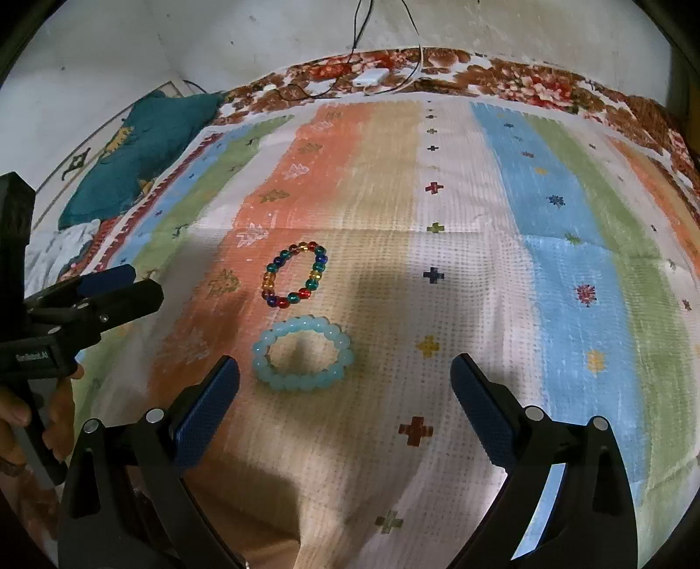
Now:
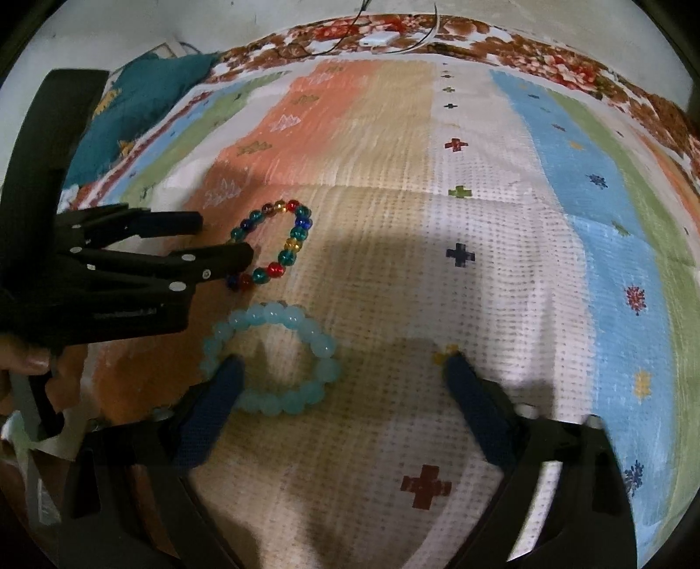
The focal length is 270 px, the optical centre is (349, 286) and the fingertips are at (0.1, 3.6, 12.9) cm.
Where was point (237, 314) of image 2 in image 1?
[278, 325]
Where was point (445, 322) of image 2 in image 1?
[423, 321]
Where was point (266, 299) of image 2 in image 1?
[299, 314]
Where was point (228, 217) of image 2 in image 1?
[261, 255]
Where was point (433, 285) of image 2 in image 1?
[415, 297]
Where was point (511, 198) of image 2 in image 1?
[475, 229]
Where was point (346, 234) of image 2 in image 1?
[353, 266]
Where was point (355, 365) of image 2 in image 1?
[363, 353]
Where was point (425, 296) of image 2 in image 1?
[409, 304]
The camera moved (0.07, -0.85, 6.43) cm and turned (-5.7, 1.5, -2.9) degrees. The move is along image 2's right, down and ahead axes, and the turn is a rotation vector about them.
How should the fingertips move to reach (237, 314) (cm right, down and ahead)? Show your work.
Match in image 1: (278, 325)
Lens distortion: too large to triangulate
Depth by eye: about 13.6 cm
Right of the camera: about -6.0 cm
Down from the camera: about 1.5 cm
From the fingertips = (right, down, depth) - fingertips = (-6.0, 1.5, 13.6) - (0.1, 3.6, 12.9) = (-6.1, -2.1, 0.7) cm
Between the fingers? no
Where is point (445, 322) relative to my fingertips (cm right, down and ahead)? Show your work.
Match in image 1: (423, 321)
Lens distortion: small
Corrected for the turn = (423, 321) rotated by (5.7, -1.5, 2.9) degrees = (414, 297)
Disparity in x = 414 - 445 = -31 px
Pixels from centre = 414 - 349 = 65 px
Depth = (focal length * move right - pixels from centre * move ahead) / disparity = (270 * 0.07 - 65 * 6.43) / (-31) = (18.9 - 417.95) / (-31) = -399.05 / (-31) = 12.9 cm
Right of the camera: about 4.8 cm
Down from the camera: about 1.8 cm
From the fingertips = (right, down, depth) - fingertips = (4.8, 1.8, 12.9) - (0.1, 3.6, 12.9) = (4.7, -1.8, 0.0) cm
Between the fingers? maybe
